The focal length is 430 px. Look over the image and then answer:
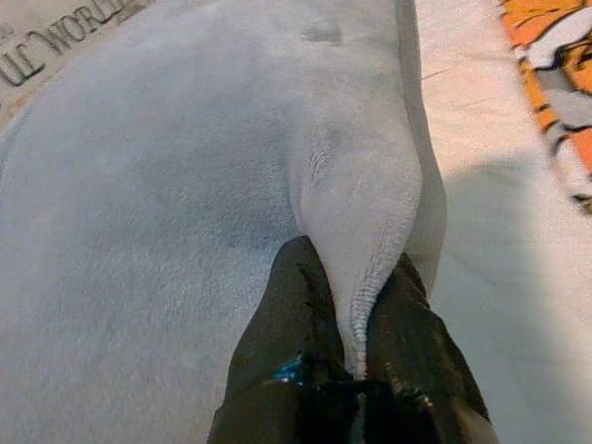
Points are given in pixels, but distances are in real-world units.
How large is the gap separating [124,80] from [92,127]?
0.061 ft

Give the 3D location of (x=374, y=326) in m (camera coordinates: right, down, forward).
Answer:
(0.012, 0.016, 0.065)

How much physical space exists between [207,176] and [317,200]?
37 millimetres

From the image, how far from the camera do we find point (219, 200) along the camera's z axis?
0.364 ft

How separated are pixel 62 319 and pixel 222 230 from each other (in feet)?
0.143

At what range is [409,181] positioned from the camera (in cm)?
8.1

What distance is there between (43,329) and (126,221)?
3.2 centimetres

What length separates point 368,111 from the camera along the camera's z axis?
0.102 metres

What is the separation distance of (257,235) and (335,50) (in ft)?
0.197

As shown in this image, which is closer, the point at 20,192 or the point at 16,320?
the point at 16,320

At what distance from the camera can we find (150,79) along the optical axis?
0.137 metres

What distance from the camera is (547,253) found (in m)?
0.277

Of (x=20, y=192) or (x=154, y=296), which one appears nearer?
(x=154, y=296)

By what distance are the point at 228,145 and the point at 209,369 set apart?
0.057 metres

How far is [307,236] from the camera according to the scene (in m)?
0.090

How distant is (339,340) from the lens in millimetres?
65

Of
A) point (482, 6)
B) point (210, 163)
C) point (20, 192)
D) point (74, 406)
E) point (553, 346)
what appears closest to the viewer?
point (74, 406)

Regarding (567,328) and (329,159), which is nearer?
(329,159)

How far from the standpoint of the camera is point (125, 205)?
11.8cm

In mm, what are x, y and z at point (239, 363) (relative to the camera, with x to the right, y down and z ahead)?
(-8, 21, 65)

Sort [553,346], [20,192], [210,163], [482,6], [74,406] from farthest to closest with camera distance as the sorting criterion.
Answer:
[482,6] → [553,346] → [20,192] → [210,163] → [74,406]

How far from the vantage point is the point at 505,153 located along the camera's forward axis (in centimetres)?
36.6

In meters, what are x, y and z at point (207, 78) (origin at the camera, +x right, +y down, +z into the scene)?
(-0.026, -0.043, 0.129)
